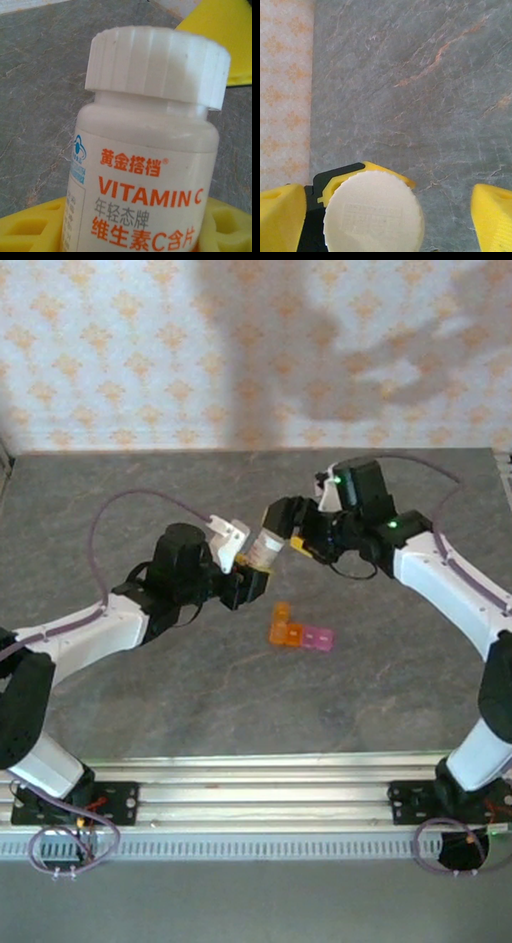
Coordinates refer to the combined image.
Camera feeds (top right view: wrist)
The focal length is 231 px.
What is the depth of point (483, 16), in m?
0.279
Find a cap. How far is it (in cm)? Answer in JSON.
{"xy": [373, 212], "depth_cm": 9.4}
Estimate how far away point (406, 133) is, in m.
0.375
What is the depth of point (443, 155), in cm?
31.8
